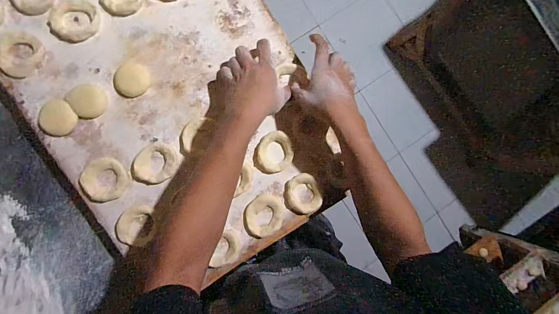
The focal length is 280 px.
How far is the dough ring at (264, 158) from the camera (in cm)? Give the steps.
Opposite edges: (274, 131), (274, 173)
Real size ≈ 7.1 cm
Size in the image = 173 - 131 = 42 px
Distance = focal length * real size / size in the image = 280 * 7.1 / 42 = 47.3 cm
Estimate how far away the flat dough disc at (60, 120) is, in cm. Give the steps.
Opposite edges: (38, 117), (78, 117)
Real size ≈ 6.3 cm
Size in the image = 78 - 38 = 40 px
Distance = focal length * real size / size in the image = 280 * 6.3 / 40 = 44.1 cm
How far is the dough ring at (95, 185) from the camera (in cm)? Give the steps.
Opposite edges: (78, 179), (129, 179)
Real size ≈ 8.0 cm
Size in the image = 129 - 78 = 51 px
Distance = focal length * real size / size in the image = 280 * 8.0 / 51 = 43.9 cm
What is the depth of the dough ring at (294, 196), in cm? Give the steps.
Opposite edges: (303, 173), (303, 215)
Real size ≈ 7.2 cm
Size in the image = 215 - 173 = 42 px
Distance = focal length * real size / size in the image = 280 * 7.2 / 42 = 48.0 cm
